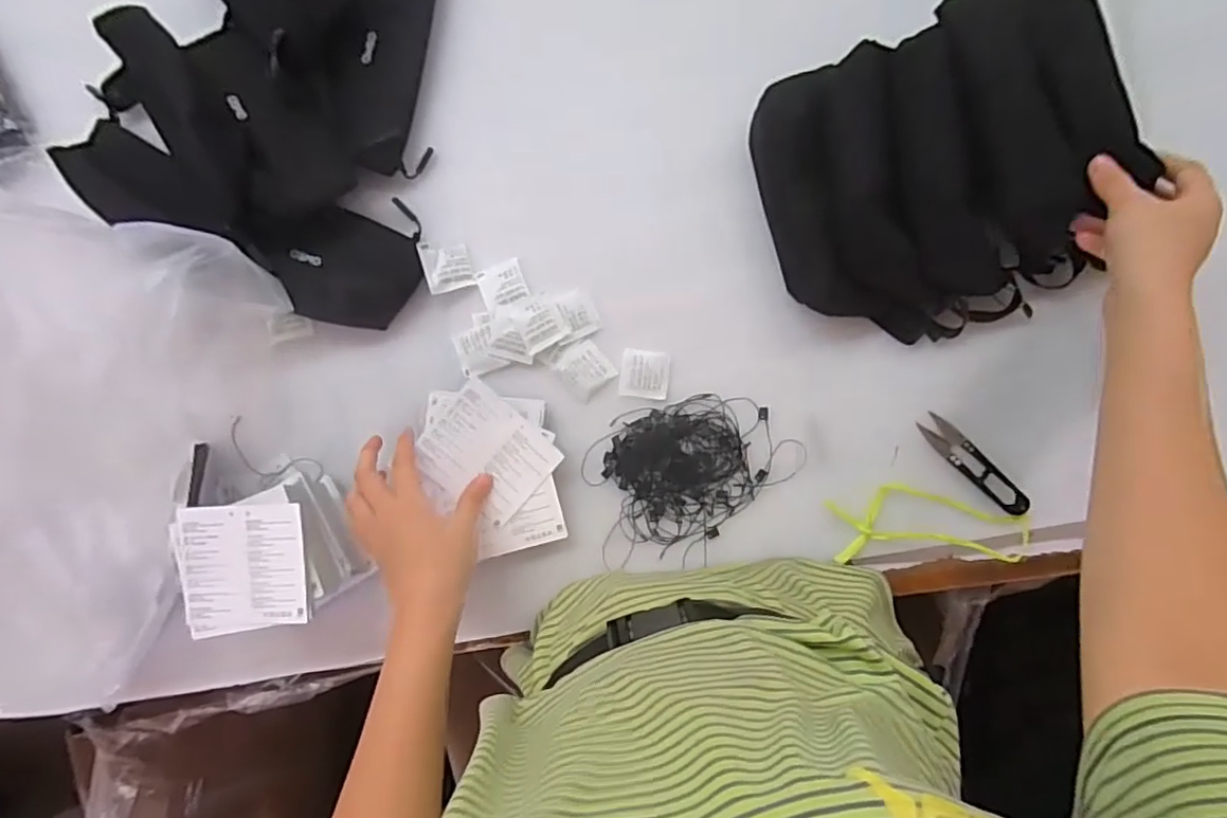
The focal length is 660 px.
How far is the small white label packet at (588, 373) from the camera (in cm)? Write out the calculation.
Edges: (565, 346), (601, 389)
Actual span ≈ 4.7 cm
Apparent span = sqrt((601 - 565)^2 + (389 - 346)^2) = 56 px
Depth = focal length * actual span / apparent span = 660 * 4.7 / 56 = 55.4 cm
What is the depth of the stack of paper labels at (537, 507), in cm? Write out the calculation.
Edges: (452, 391), (482, 559)
Actual span ≈ 14.2 cm
Apparent span = sqrt((482 - 452)^2 + (559 - 391)^2) = 171 px
Depth = focal length * actual span / apparent span = 660 * 14.2 / 171 = 54.8 cm
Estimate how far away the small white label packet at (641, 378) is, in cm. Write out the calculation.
Edges: (618, 376), (670, 375)
Actual span ≈ 4.4 cm
Apparent span = sqrt((670 - 618)^2 + (376 - 375)^2) = 52 px
Depth = focal length * actual span / apparent span = 660 * 4.4 / 52 = 55.8 cm
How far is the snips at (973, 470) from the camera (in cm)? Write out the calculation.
Edges: (920, 422), (1024, 515)
Actual span ≈ 10.9 cm
Apparent span = sqrt((1024 - 920)^2 + (515 - 422)^2) = 140 px
Depth = focal length * actual span / apparent span = 660 * 10.9 / 140 = 51.4 cm
